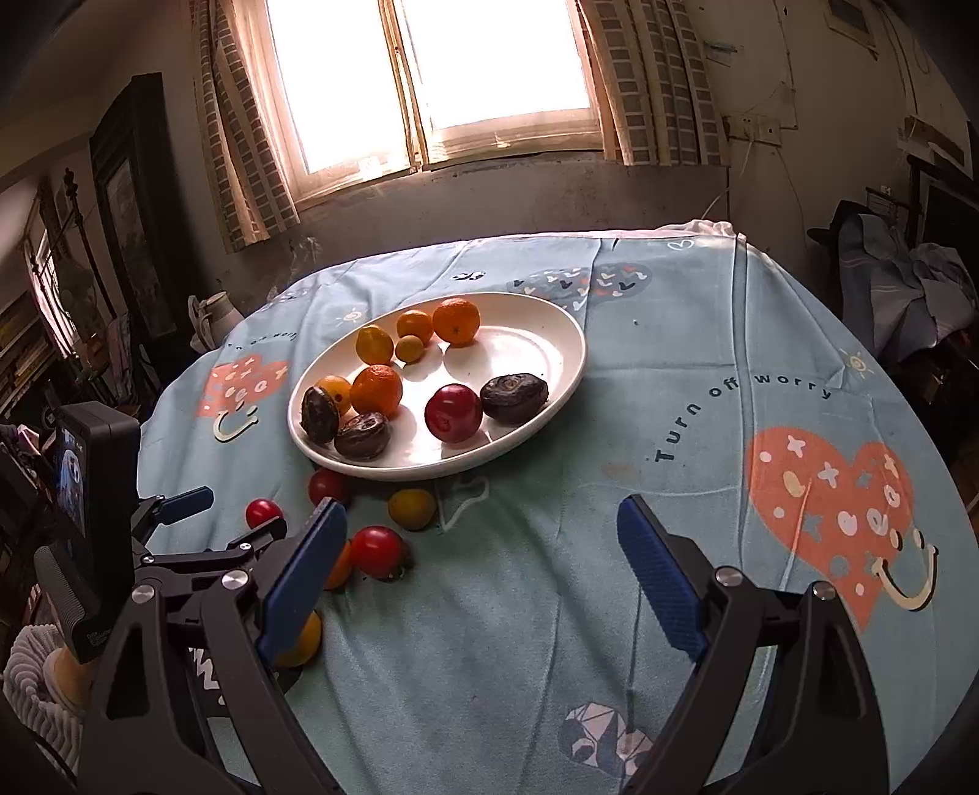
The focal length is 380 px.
In terms of actual physical length, which is longer, the small yellow fruit located at (409,506) or the red fruit located at (453,412)?

the red fruit

Which way, left or right, should the white plate located at (525,335) be dragged across the image to reach the large orange located at (375,390)?

left

What depth direction, closer to the camera or farther from it, takes the white plate located at (525,335) to the small yellow fruit located at (409,506)?

closer

Relative to where the red fruit located at (453,412) is, is the white plate located at (525,335) closer to the lens or farther from it?

farther

To reach the white plate located at (525,335) in this image, which way should the small yellow fruit located at (409,506) go vertically?

up

what's the camera-frame offset from the large orange located at (375,390) to the small yellow fruit located at (409,506) (left/right, up/down, forward/back)?

4.0 cm right, 6.9 cm down, 6.9 cm back

